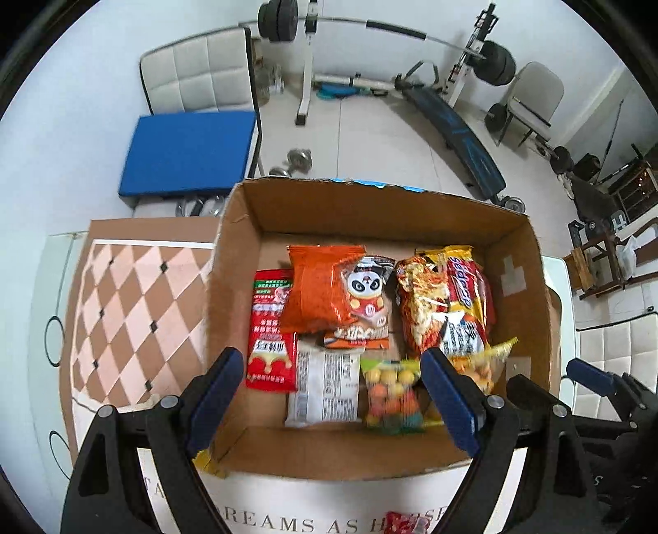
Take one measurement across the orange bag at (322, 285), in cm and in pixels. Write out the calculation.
Physical size ≈ 8.6 cm
Edges: (317, 331), (327, 246)
Size in pixels = √((327 − 317)² + (331 − 246)²) = 86 px
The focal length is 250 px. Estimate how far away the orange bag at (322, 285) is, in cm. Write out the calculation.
Distance = focal length × physical size ÷ size in pixels = 250 × 8.6 ÷ 86 = 25.0 cm
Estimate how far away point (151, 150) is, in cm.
56.6
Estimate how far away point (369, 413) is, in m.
0.248
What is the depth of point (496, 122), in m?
1.432
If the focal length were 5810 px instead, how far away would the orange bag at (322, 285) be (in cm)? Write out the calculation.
Distance = focal length × physical size ÷ size in pixels = 5810 × 8.6 ÷ 86 = 581.0 cm
